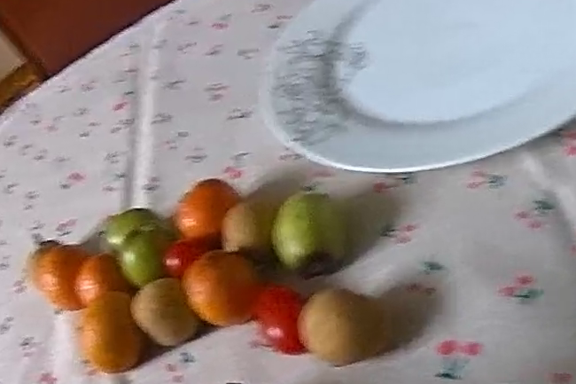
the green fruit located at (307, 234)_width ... 2.9 centimeters
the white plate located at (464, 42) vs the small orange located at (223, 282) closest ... the small orange
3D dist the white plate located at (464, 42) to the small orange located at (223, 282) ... 16.7 centimeters
